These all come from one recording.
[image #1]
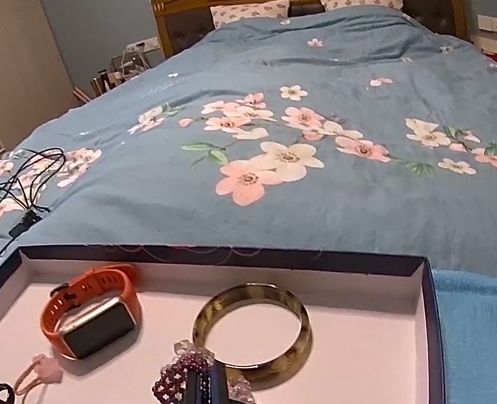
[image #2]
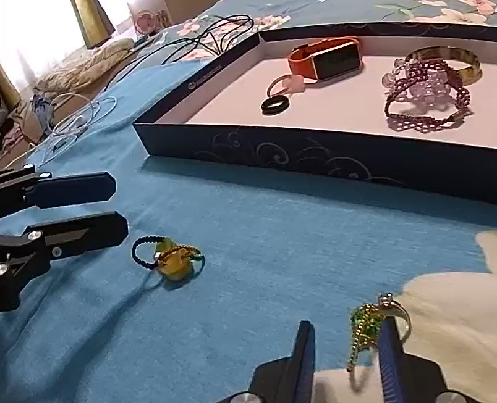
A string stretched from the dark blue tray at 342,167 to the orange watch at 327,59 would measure 14.0 centimeters.
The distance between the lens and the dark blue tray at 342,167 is 19.9 centimeters.
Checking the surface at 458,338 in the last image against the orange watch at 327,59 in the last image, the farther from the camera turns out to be the orange watch at 327,59 in the last image.
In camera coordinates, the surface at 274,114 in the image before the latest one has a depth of 68.1 centimeters.
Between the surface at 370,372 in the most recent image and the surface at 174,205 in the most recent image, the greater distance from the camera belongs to the surface at 174,205 in the most recent image.
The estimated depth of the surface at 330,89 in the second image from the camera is 29.1 centimeters.
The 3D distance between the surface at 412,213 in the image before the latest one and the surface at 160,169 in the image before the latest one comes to 32.8 centimeters.
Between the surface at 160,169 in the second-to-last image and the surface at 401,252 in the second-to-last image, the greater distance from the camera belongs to the surface at 160,169 in the second-to-last image.
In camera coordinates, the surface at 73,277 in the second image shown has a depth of 23.4 centimeters.
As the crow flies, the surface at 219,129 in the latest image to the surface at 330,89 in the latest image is 10.7 centimeters.
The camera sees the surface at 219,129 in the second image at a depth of 23.8 centimeters.
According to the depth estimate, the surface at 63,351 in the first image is 18.2 centimeters from the camera.
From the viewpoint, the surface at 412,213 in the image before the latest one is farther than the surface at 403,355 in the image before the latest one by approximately 20.9 centimeters.
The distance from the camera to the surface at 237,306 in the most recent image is 16.7 centimeters.
